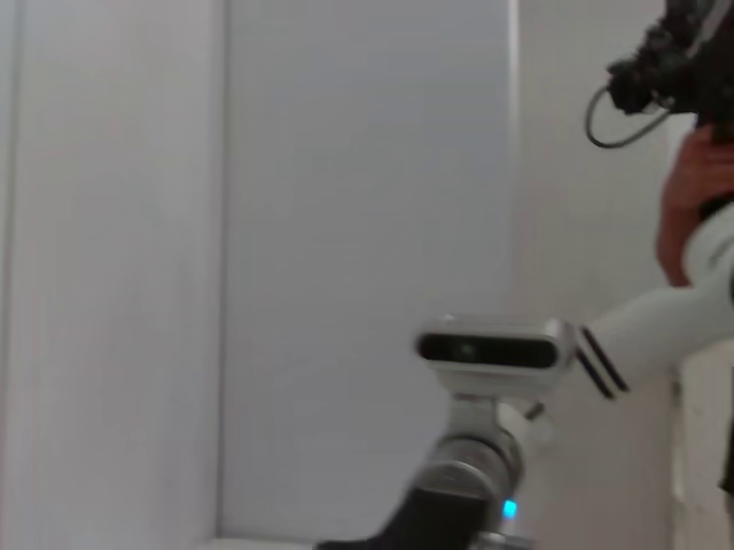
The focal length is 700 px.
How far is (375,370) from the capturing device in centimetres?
85.1

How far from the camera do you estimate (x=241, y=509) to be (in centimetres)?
87.0

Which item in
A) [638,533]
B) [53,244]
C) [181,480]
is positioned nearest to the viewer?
[53,244]

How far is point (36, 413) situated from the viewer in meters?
0.564

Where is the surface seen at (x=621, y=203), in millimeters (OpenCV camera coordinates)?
(528, -151, 1420)

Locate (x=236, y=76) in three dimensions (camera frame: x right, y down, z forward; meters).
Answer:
(-0.156, -0.258, 0.895)

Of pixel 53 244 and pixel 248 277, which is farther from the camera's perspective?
pixel 248 277

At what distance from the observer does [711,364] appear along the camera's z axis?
1416mm

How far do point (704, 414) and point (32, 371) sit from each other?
1302 millimetres

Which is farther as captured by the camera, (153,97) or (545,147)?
(545,147)

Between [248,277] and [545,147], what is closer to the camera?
[248,277]

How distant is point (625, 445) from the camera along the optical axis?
4.613 ft

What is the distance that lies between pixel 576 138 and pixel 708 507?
791 millimetres

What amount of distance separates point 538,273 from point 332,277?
69.5cm

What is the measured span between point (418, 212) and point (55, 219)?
0.416 meters

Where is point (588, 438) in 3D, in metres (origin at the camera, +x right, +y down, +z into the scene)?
(0.461, 0.323, 1.416)

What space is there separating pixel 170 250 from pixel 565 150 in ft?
3.083

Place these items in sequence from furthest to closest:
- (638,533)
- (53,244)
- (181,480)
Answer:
(638,533) > (181,480) > (53,244)

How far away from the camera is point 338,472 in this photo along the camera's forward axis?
33.57 inches

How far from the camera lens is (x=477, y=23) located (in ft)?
2.765

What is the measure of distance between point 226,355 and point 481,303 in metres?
0.324

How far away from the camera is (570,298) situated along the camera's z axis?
1.427m

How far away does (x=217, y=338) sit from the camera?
2.849 ft
